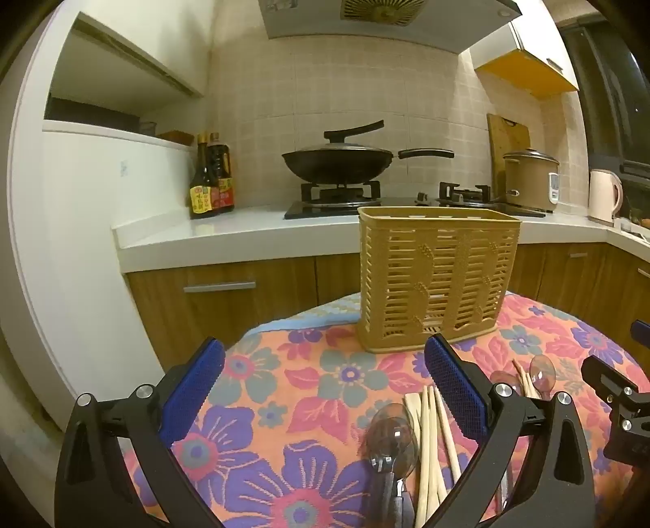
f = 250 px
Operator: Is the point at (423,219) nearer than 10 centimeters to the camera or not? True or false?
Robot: False.
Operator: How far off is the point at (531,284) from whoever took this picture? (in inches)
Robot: 19.3 inches.
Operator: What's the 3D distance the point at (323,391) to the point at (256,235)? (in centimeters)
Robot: 26.5 centimeters.
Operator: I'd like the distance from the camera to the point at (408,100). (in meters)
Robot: 0.829 meters.
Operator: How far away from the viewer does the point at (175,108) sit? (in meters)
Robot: 0.737 meters.
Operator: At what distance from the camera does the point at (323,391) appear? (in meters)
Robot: 0.210 meters.
